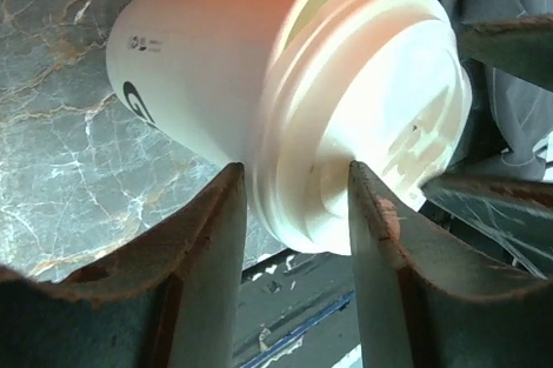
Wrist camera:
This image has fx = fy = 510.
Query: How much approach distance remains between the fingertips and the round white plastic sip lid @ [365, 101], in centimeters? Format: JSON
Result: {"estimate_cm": 0.9}
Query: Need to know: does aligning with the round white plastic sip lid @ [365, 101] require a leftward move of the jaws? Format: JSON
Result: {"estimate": false}
